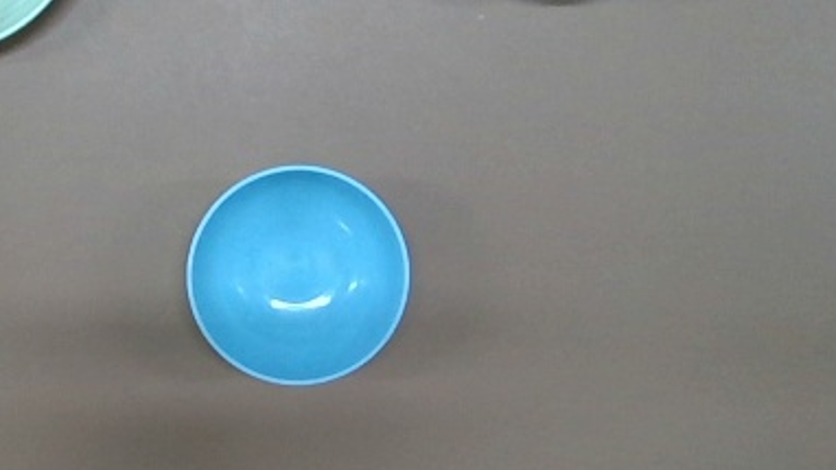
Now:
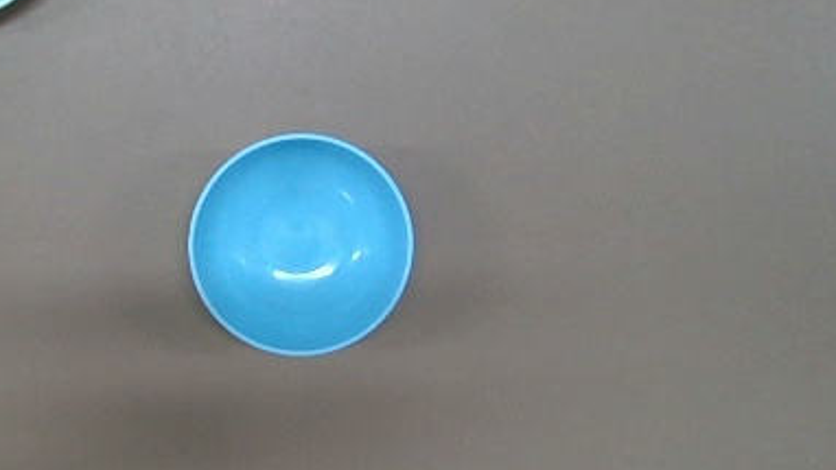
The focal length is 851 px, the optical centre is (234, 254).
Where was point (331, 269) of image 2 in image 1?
[328, 299]
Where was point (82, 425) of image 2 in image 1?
[77, 451]
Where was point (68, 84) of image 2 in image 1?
[70, 113]
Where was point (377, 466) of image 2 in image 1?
out of view
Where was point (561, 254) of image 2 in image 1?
[556, 287]
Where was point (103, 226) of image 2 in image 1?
[103, 253]
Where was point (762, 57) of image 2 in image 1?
[754, 95]
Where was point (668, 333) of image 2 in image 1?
[662, 366]
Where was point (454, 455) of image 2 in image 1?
out of view
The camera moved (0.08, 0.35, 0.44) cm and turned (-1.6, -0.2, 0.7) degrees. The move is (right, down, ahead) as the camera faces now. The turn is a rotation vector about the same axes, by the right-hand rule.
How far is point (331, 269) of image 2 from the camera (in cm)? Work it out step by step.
In image 1: (328, 299)
Lens distortion: small
Corrected for the turn = (328, 299) rotated by (1.6, 0.2, -0.7) degrees = (331, 274)
Disparity in y = 274 - 269 = 5 px, too small to triangulate
Estimated depth: about 54.7 cm
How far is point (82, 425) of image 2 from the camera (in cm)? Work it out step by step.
In image 1: (77, 451)
Lens distortion: small
Corrected for the turn = (77, 451) rotated by (1.6, 0.2, -0.7) degrees = (83, 428)
Disparity in y = 428 - 425 = 3 px, too small to triangulate
Estimated depth: about 58.3 cm
